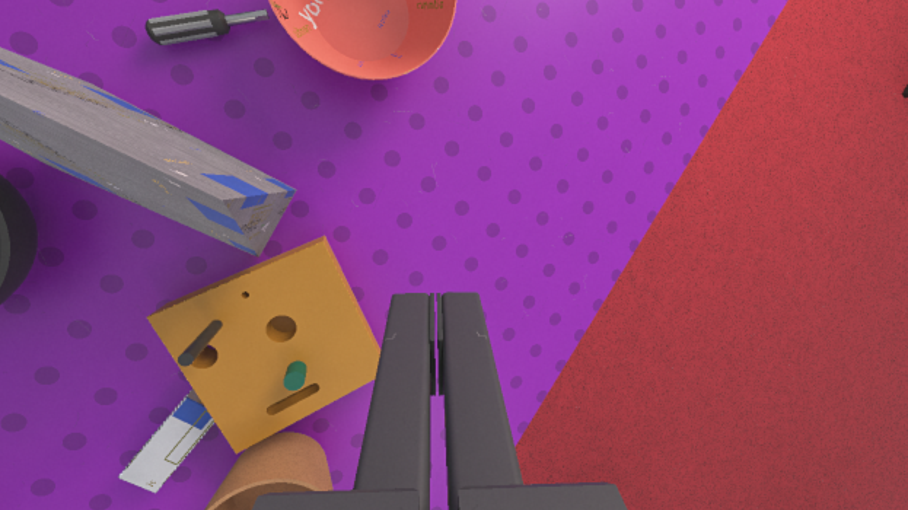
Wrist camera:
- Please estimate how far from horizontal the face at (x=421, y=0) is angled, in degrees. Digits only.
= 53
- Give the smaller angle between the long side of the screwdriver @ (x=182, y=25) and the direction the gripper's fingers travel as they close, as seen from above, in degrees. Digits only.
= 16
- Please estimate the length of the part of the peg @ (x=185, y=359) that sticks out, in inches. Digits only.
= 2.2
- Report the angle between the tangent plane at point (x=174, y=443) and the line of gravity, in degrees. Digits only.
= 90
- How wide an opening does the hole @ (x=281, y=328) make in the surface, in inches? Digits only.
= 0.9
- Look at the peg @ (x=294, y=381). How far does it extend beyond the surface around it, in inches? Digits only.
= 0.7
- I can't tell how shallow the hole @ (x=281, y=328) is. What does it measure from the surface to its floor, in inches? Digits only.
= 0.8
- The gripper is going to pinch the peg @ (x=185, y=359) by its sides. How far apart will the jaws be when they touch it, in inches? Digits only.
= 0.3
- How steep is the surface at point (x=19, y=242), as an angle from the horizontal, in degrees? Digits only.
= 86
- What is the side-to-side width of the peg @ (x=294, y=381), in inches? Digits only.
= 0.6
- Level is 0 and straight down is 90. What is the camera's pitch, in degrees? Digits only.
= 68
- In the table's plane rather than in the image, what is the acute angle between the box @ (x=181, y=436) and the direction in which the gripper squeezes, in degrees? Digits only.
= 48
